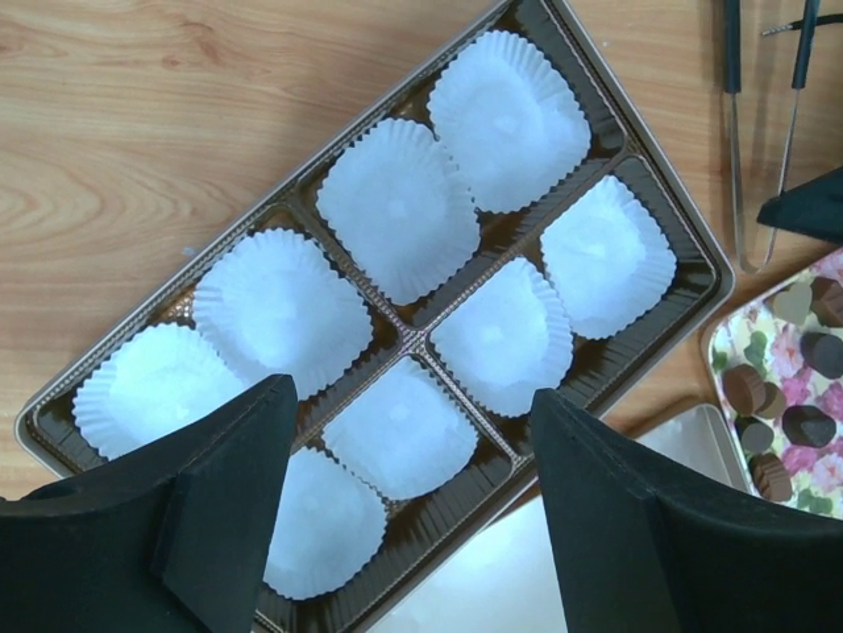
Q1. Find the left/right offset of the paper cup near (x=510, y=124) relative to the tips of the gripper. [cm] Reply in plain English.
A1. It comes to 5.1 centimeters right.

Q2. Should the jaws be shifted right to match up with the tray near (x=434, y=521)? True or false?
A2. true

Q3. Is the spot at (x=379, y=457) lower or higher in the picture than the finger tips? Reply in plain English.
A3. The spot at (x=379, y=457) is lower in the picture.

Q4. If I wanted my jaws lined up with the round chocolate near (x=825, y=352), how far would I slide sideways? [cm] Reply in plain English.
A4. It comes to 28.0 centimeters right.

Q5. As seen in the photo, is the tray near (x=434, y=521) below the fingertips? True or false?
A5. True.

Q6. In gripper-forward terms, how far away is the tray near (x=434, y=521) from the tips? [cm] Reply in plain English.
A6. 4.0 centimeters from the fingertips.

